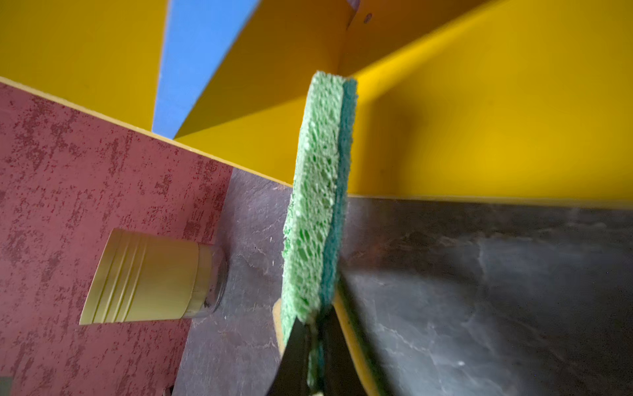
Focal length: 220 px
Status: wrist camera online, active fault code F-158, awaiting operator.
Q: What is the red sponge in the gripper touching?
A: The sponge held in the gripper is green, not red.
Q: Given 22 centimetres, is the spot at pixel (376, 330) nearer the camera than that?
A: yes
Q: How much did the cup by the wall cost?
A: Can't tell from the photo.
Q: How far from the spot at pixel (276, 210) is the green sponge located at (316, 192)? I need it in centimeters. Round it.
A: about 21 centimetres
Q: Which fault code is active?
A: F-158
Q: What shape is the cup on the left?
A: A tapered cylinder.
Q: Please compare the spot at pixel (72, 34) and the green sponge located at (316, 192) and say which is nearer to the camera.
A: the green sponge located at (316, 192)
